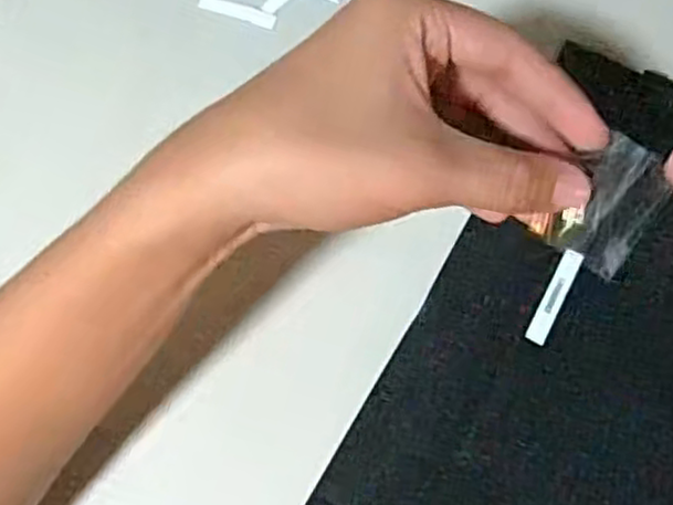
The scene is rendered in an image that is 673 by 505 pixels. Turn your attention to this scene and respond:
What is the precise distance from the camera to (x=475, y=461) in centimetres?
32.4

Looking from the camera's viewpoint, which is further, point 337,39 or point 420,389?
point 420,389

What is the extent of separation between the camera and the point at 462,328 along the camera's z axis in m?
0.34

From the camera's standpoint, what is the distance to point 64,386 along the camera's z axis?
279 mm

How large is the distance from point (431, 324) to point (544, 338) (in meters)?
0.05

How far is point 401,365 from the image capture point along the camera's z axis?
33.8 centimetres

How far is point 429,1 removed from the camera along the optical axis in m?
0.25

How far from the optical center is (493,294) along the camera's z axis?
341mm

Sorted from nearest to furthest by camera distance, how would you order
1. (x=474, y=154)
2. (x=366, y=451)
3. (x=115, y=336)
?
(x=474, y=154)
(x=115, y=336)
(x=366, y=451)

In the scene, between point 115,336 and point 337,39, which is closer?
point 337,39

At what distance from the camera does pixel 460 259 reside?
0.35m

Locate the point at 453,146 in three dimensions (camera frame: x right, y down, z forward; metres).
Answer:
(0.038, -0.034, 0.246)

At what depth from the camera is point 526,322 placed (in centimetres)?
33.4

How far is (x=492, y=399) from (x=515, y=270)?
0.06 metres

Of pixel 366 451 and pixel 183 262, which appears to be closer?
pixel 183 262

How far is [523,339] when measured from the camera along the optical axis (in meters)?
0.33

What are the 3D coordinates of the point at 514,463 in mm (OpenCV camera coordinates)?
(73, 84, 325)

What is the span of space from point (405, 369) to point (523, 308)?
2.24 inches

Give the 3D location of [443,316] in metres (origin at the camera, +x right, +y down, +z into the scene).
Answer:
(0.048, 0.027, 0.342)

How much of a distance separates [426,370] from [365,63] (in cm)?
14.5

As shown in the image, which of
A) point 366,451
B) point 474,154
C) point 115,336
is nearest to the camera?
point 474,154

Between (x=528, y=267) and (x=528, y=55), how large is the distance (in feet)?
0.37

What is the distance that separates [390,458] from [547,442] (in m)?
0.07
